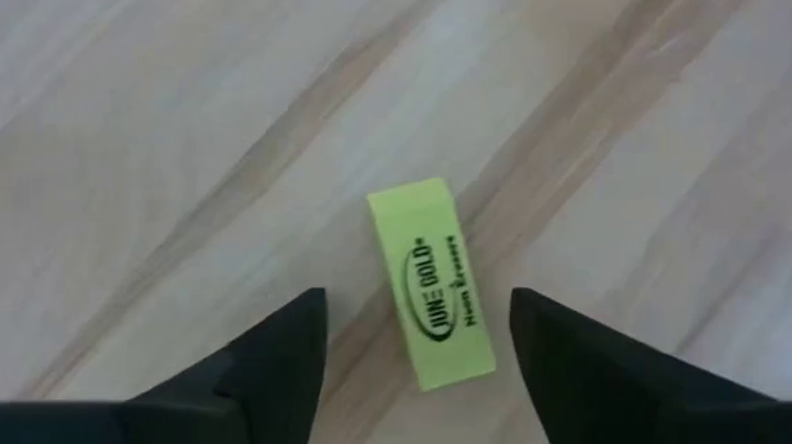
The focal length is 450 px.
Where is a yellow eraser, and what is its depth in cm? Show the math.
Position in the image: (414, 214)
Edge pixels: (406, 184), (458, 380)
Apparent size = √((458 - 406)² + (380 - 184)²) = 203 px
Actual size ≈ 5.0 cm
Depth = focal length × actual size / apparent size = 450 × 5.0 / 203 = 11.1 cm
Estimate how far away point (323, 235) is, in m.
0.109
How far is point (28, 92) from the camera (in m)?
0.104
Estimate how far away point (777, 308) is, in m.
0.120
